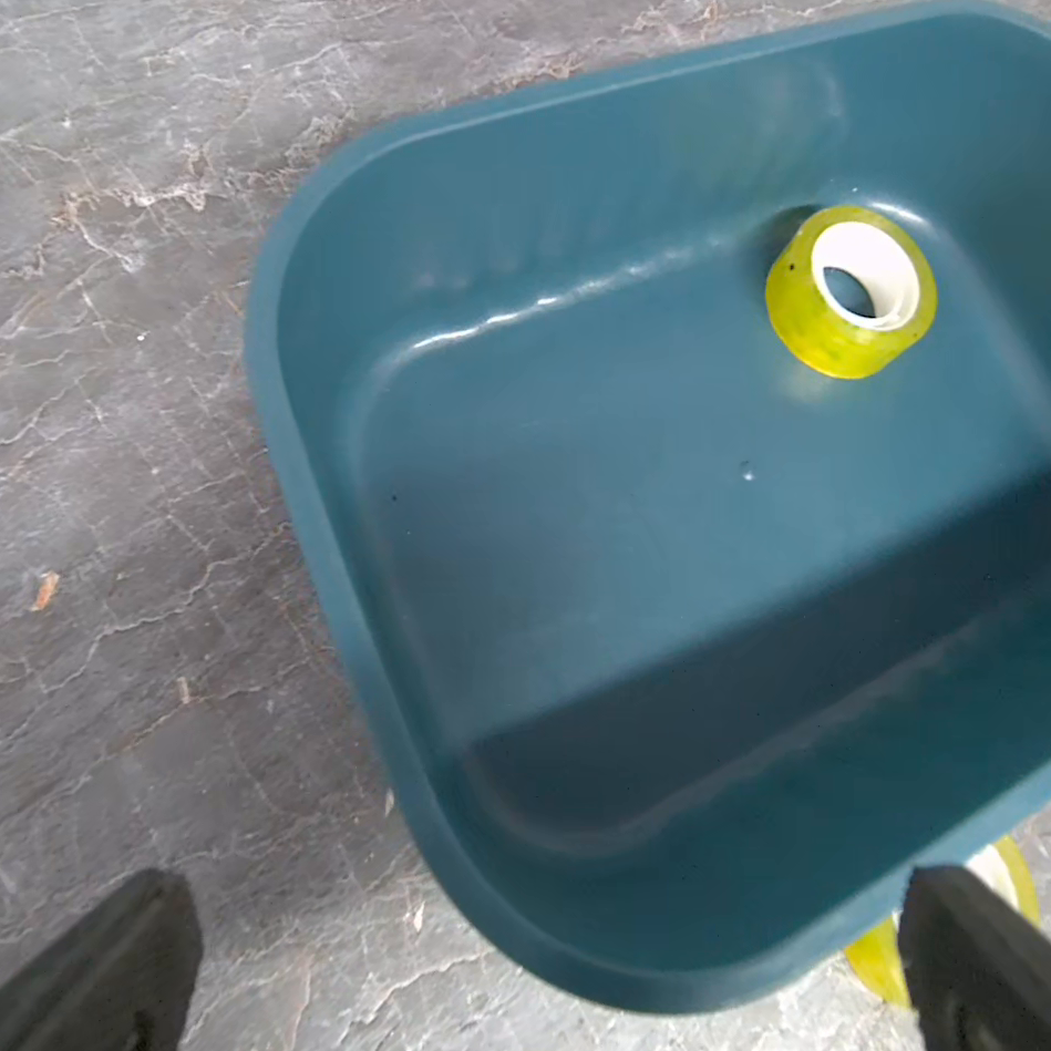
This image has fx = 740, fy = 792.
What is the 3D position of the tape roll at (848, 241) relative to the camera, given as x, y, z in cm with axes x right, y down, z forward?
[9.8, -7.4, 23.4]
